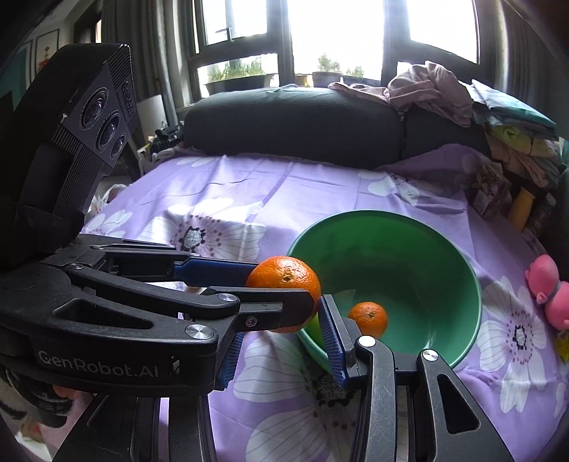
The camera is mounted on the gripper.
<question>Camera distance of the spot at (125, 217)? A rough figure will do. Write numbers in words.</question>
<answer>four hundred seventeen millimetres</answer>
<question>How far from the camera would you say the large orange at (285, 275) is? A rough figure will do. Write numbers in words.</question>
<answer>one hundred twelve millimetres</answer>
<question>What's the distance between the large orange at (285, 275) and the smaller orange at (368, 318)? A rough figure will do. Write numbers in words.</question>
<answer>one hundred twenty-nine millimetres</answer>
<question>what depth is the smaller orange at (368, 318) at
A rough figure will do. Write numbers in words.</question>
<answer>one hundred ninety-five millimetres</answer>
<question>From the camera, how far is the spot at (445, 192)? A rough figure will do. Write numbers in words.</question>
<answer>four hundred thirty-three millimetres</answer>
